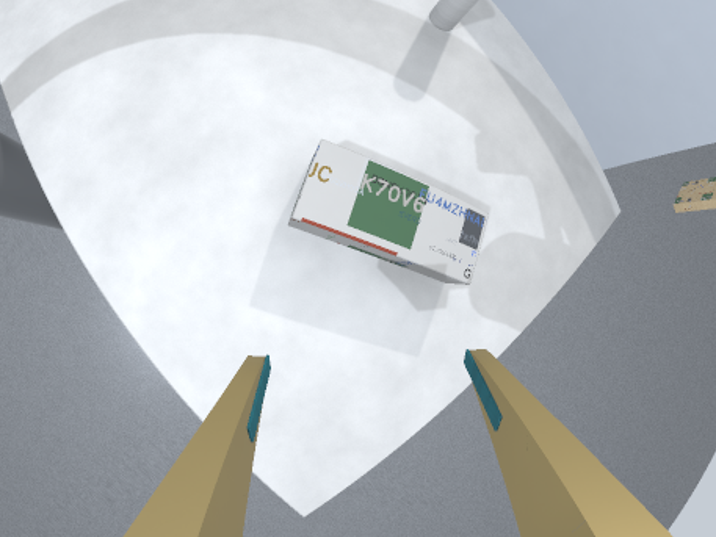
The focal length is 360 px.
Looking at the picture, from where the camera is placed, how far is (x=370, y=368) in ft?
0.951

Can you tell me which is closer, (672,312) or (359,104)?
(359,104)

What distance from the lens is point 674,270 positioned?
5.718 ft

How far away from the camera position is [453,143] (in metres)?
0.313

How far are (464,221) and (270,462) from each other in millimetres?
253

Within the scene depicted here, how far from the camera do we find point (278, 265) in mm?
271

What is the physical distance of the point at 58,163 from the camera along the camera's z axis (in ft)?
0.720

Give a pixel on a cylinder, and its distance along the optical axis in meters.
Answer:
[458, 2], 0.267 meters

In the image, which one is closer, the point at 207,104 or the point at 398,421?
the point at 207,104

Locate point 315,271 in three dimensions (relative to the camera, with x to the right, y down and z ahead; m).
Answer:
(-0.033, 0.002, 0.278)

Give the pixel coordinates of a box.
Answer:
(389, 215)

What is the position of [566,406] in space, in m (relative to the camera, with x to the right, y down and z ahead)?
(1.005, 0.650, 1.436)

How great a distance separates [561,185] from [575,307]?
4.470 ft

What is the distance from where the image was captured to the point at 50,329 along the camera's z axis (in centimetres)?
88.2

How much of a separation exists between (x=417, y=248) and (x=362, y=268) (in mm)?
53

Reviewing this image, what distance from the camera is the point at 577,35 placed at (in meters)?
0.434

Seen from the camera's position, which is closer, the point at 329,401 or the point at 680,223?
the point at 329,401

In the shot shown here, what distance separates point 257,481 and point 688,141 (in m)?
1.463

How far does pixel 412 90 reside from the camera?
30.3 cm
